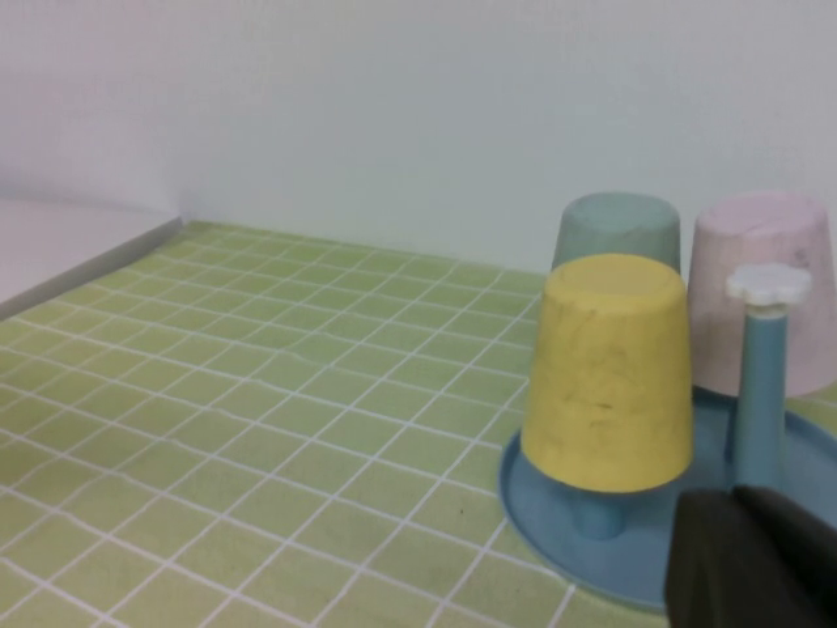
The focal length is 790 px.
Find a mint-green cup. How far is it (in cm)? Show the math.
Position in the image: (615, 234)
Opposite edges: (558, 230), (680, 232)
Size in the image = √((680 − 558)² + (232 − 230)²) = 122 px
Physical size ≈ 5.8 cm
Distance = focal length × physical size / size in the image = 790 × 5.8 / 122 = 37.6 cm
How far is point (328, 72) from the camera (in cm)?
74.3
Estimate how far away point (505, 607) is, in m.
0.365
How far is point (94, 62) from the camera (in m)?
0.925
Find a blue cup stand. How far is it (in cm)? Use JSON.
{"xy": [615, 554], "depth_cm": 38.3}
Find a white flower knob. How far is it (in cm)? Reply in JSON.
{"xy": [768, 287], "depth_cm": 31.0}
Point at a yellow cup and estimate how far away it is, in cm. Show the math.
Position in the image: (611, 374)
Opposite edges: (607, 254), (607, 491)
Size in the image = 491 − 254 = 237 px
Physical size ≈ 10.2 cm
Distance = focal length × physical size / size in the image = 790 × 10.2 / 237 = 34.0 cm
